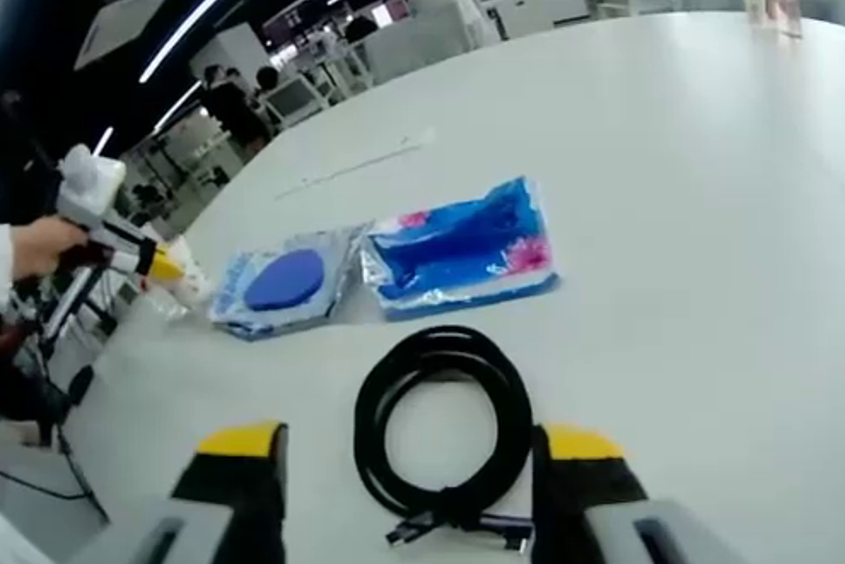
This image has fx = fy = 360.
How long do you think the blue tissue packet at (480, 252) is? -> It's 13.6 cm long.
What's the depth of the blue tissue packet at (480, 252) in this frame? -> The depth is 25.2 cm.
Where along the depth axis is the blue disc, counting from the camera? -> It's about 34.3 cm away.
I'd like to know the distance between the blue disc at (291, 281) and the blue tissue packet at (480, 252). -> The distance is about 19.2 cm.
